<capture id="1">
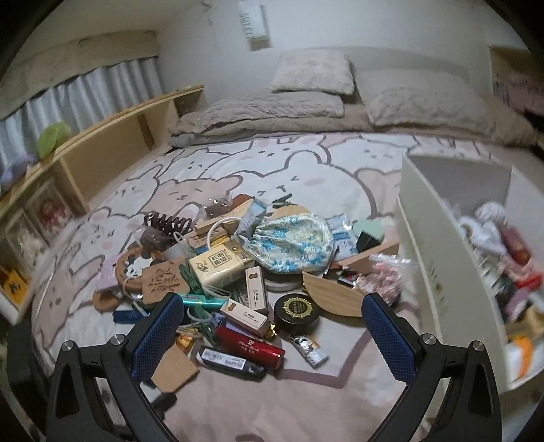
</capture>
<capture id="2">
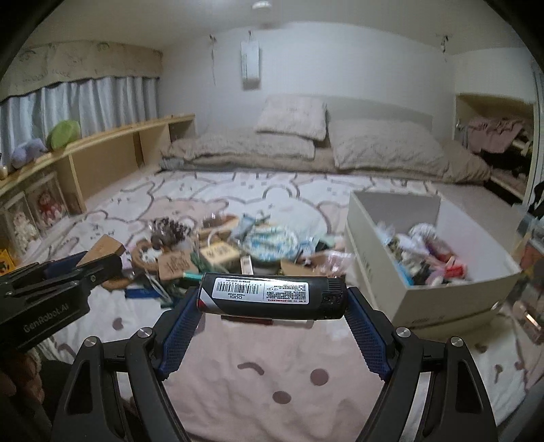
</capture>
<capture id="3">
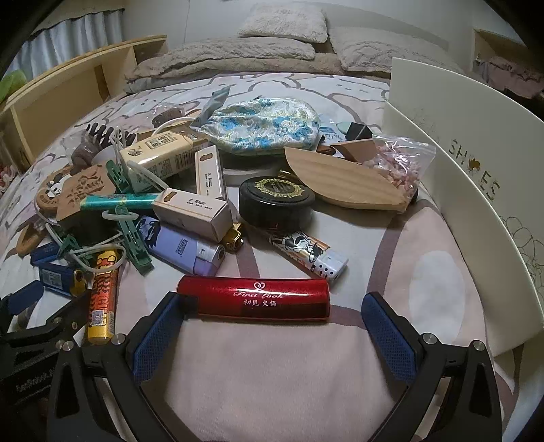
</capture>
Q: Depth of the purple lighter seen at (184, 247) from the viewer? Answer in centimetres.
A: Close to 12.2 centimetres.
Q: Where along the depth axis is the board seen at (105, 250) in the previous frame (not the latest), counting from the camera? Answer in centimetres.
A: 14.0 centimetres or so.
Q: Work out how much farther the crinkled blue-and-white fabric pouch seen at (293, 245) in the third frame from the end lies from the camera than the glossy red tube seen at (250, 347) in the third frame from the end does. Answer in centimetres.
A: It's 7.0 centimetres farther away.
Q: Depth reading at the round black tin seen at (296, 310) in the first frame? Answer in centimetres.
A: About 21.0 centimetres.
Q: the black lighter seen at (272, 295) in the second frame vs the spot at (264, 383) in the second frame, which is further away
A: The spot at (264, 383) in the second frame is further away.
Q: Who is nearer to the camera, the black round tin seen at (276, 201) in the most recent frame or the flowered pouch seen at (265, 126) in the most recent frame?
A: The closer one is the black round tin.
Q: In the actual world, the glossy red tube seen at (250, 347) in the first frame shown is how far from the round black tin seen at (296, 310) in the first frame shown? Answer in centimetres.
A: Roughly 6.2 centimetres in a straight line.
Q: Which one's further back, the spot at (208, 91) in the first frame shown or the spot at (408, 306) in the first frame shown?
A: The spot at (208, 91) in the first frame shown is more distant.
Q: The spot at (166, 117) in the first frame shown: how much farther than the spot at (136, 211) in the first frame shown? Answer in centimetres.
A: Just about 40.9 centimetres.
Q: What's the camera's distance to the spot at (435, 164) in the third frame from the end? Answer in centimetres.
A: Somewhere near 23.6 centimetres.
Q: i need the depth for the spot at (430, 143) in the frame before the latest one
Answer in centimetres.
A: Roughly 84.4 centimetres.
